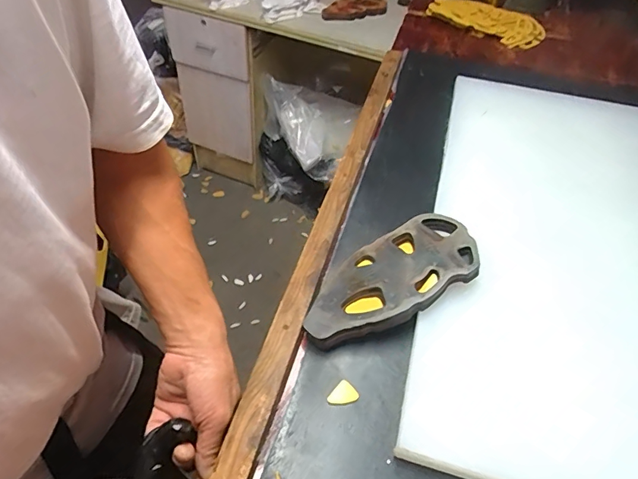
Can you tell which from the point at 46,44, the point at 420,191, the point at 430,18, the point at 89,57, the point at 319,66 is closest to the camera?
the point at 46,44

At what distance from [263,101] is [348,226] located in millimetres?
1096

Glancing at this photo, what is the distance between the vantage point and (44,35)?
0.24 m

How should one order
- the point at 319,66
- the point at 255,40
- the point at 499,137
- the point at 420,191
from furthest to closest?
the point at 319,66 → the point at 255,40 → the point at 499,137 → the point at 420,191

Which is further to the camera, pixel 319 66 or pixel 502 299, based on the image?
pixel 319 66

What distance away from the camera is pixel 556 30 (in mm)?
1032

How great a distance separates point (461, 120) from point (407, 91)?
13.1 centimetres

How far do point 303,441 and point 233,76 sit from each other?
134.3 centimetres

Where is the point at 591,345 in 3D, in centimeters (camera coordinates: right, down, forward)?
(45.8, 17.8, 74.8)

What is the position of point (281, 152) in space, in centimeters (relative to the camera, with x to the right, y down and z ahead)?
(-14.3, -33.1, 169.3)

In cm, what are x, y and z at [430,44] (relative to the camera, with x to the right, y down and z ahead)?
(25.4, -44.4, 101.4)

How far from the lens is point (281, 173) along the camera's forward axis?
175.8cm

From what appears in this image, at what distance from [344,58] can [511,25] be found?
0.73 meters

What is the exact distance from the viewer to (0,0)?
217 millimetres

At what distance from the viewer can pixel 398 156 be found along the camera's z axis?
718 mm

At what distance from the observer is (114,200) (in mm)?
398

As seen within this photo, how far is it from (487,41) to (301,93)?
751 mm

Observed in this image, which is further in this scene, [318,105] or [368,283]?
[318,105]

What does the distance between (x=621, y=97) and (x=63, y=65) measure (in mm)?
863

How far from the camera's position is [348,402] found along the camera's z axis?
0.45 metres

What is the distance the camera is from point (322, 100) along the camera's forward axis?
1596mm

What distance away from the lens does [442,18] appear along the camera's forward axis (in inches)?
42.68

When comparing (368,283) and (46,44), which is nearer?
(46,44)
